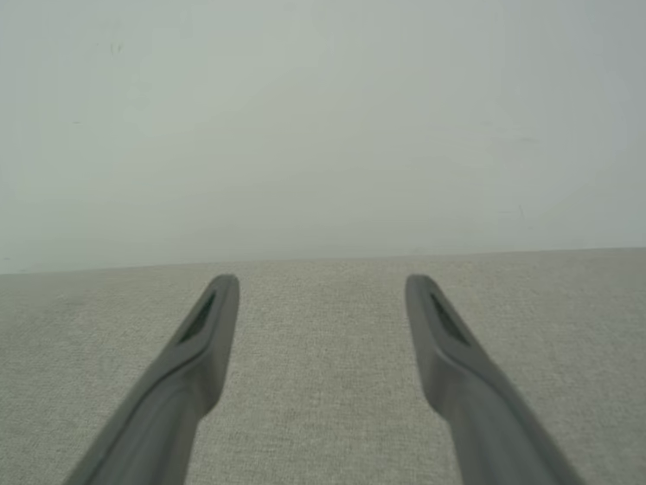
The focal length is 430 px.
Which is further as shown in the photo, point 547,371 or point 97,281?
point 97,281

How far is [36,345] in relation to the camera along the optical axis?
0.365 metres

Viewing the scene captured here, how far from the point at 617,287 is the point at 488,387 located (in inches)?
13.99

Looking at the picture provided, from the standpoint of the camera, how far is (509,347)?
0.295m

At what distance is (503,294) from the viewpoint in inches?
14.15

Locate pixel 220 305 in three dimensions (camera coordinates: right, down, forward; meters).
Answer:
(-0.023, 0.014, 0.093)

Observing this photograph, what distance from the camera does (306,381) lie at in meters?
0.283

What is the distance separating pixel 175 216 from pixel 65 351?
36.7 cm

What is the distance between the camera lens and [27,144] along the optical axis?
0.678m

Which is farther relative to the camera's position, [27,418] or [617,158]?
[617,158]

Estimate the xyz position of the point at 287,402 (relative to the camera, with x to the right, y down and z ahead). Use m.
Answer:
(-0.023, 0.103, 0.269)

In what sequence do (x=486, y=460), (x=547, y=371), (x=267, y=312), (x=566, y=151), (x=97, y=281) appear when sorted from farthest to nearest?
(x=566, y=151)
(x=97, y=281)
(x=267, y=312)
(x=547, y=371)
(x=486, y=460)

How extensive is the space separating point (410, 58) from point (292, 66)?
0.499 ft

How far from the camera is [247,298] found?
39.7 cm

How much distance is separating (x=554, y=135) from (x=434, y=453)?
1.583 ft

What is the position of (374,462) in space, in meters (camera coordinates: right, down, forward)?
(0.027, 0.119, 0.223)

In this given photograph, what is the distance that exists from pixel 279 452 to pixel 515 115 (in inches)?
19.96

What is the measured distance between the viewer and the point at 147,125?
0.632m

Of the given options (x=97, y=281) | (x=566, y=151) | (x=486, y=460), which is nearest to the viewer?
(x=486, y=460)

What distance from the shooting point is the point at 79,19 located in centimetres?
58.6

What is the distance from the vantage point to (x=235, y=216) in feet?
2.199

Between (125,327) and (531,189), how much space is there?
53.3 cm

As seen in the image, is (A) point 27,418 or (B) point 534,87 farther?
(B) point 534,87
